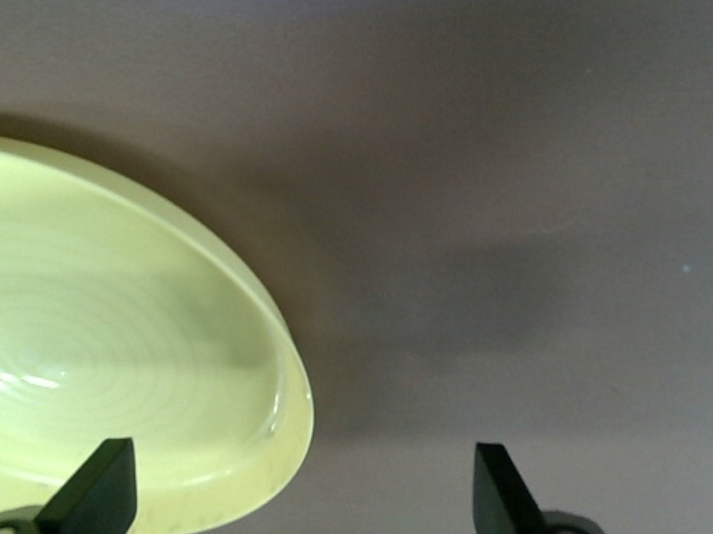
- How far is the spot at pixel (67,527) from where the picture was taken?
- 11.5 cm
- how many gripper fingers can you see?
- two
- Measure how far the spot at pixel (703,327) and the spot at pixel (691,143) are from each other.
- 7.0 cm
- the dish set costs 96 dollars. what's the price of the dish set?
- the dish set costs 96 dollars.
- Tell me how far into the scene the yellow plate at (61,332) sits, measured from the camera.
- 19.0 cm
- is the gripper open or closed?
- it's open
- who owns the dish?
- can't tell from the photo
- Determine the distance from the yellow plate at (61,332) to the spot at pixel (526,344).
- 15.4 cm
